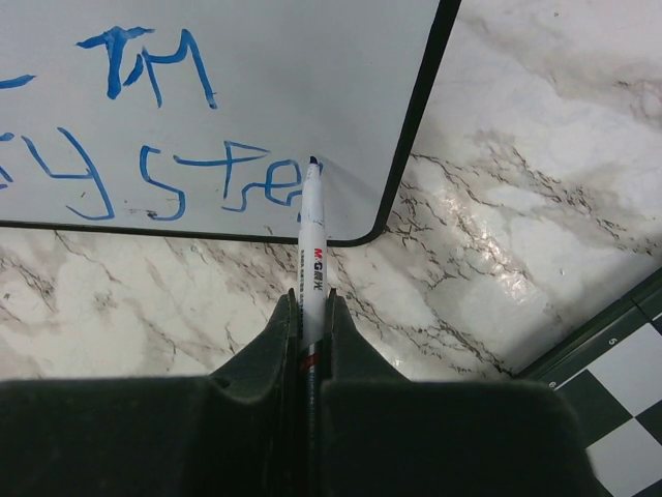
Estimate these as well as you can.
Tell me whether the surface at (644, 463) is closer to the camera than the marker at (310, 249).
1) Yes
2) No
2) No
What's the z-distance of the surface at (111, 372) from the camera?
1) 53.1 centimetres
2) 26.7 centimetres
2) 26.7 centimetres
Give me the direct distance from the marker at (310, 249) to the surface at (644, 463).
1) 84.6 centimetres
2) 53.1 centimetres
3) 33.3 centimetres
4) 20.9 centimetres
4) 20.9 centimetres
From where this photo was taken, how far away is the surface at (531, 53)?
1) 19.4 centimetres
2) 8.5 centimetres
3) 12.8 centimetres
1) 19.4 centimetres
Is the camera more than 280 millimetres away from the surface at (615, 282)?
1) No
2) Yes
1) No
